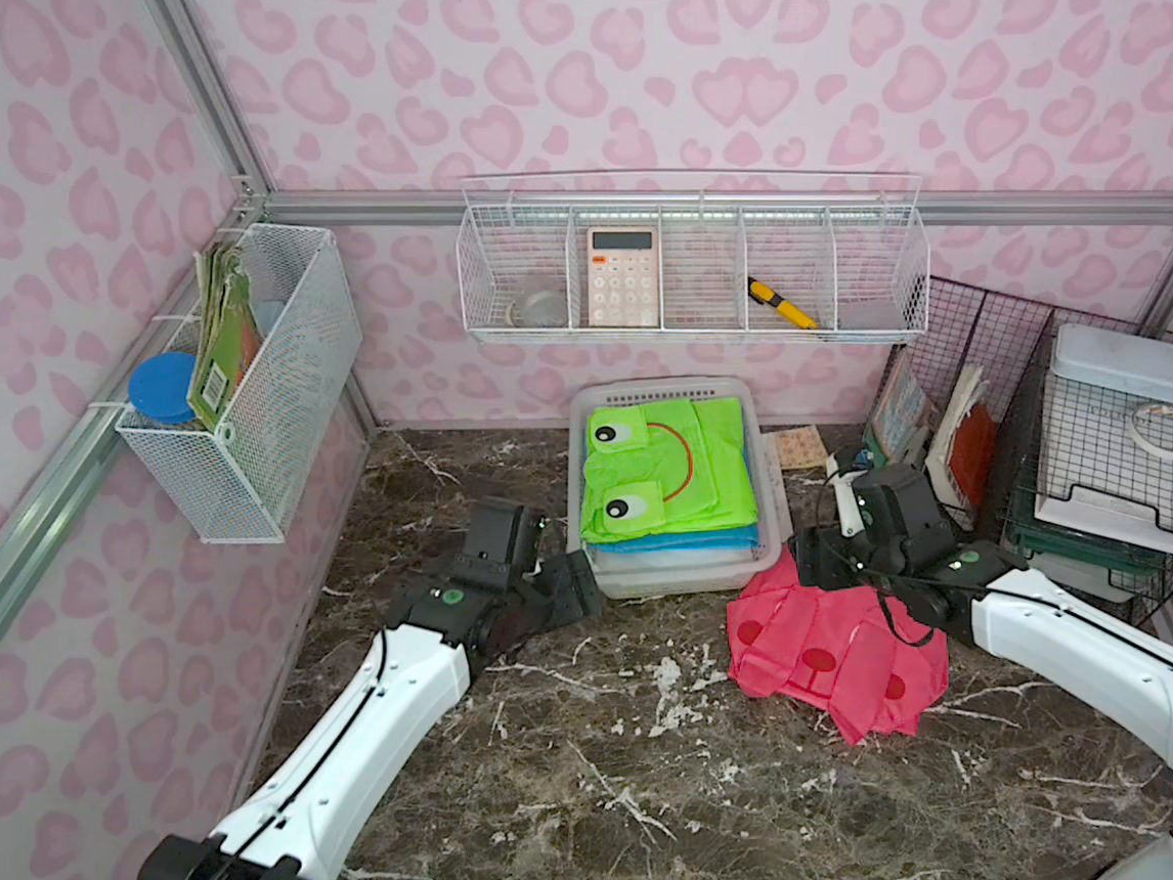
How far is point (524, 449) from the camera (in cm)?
120.8
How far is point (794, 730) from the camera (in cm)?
91.1
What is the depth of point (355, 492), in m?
1.202
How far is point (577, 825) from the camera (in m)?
0.845
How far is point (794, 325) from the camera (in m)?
0.980
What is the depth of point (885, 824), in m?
0.841
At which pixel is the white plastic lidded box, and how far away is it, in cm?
(1112, 464), 89.8 cm
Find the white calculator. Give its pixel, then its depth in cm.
(622, 284), 95.9 cm
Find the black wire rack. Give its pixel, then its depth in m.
(1109, 448), 0.914 m
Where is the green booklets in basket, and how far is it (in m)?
(231, 328), 0.743 m
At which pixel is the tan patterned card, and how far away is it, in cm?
(797, 448), 119.1 cm
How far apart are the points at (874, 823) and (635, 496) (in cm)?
47.8
